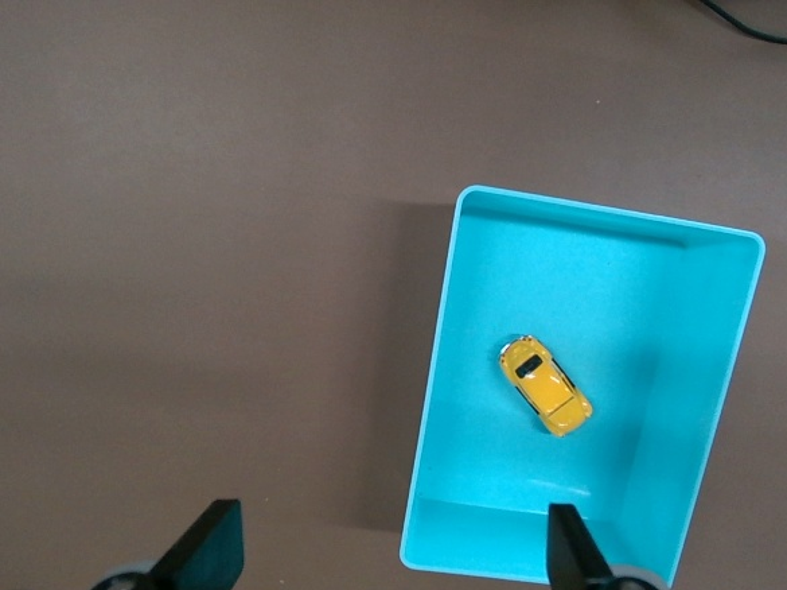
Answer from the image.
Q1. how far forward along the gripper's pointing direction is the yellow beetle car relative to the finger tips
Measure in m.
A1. 0.309

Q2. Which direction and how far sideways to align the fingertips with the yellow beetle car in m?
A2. right by 0.099

